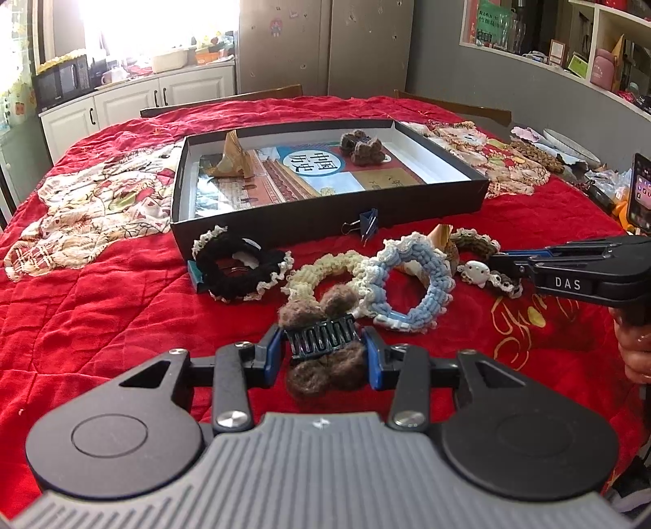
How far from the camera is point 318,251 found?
250 millimetres

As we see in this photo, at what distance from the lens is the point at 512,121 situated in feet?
3.092

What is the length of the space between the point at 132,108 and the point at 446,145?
5.861 feet

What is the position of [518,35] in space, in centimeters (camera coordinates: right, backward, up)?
(86.7, -84.1, 98.1)

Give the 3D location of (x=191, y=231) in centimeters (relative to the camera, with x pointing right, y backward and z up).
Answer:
(-9.9, -21.3, 2.0)

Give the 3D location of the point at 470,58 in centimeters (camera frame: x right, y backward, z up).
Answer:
(68.2, -104.6, 91.8)

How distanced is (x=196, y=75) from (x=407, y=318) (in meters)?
1.839

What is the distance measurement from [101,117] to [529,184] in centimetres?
207.5

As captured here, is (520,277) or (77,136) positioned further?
(77,136)

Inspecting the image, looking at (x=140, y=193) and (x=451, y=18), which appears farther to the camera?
(x=451, y=18)

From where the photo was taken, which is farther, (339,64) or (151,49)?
(151,49)

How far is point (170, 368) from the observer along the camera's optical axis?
7.9 cm

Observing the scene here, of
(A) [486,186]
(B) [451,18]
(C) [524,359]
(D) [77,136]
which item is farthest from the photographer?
(D) [77,136]

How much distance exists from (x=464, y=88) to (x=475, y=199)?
1.238m

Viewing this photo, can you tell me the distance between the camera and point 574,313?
198 millimetres

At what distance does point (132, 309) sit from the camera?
0.628 feet

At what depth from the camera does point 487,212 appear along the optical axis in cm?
31.5

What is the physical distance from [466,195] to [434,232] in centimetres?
12.7

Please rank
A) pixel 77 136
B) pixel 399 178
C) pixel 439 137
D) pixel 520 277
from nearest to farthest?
pixel 520 277 → pixel 399 178 → pixel 439 137 → pixel 77 136

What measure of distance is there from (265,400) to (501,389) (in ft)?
0.416

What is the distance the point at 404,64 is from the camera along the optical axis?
1.389 meters

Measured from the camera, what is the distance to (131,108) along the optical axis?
139.1 cm

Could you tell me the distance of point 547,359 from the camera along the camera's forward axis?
0.168 m
